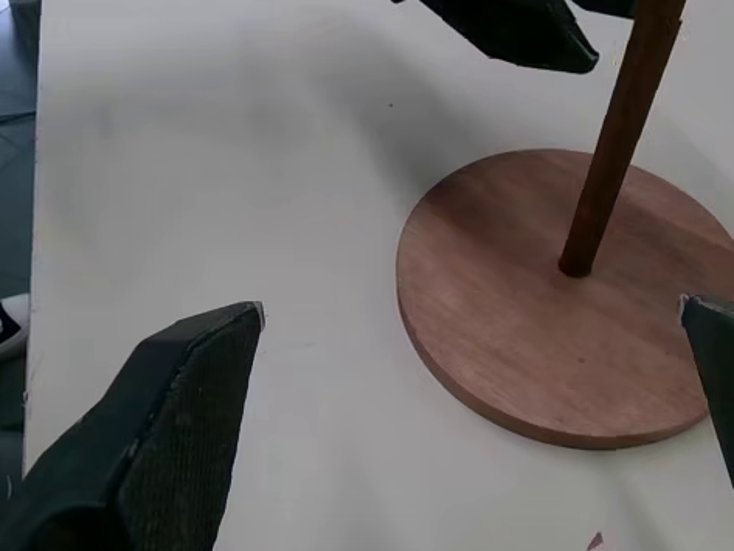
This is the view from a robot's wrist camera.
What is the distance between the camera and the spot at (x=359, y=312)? about 23.8 cm
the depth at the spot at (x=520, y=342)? about 21.6 cm
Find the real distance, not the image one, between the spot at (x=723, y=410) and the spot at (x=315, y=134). about 24.9 cm
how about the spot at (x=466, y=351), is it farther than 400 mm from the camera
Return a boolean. false
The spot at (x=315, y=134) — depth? about 30.4 cm
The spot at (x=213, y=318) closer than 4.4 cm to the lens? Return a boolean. false
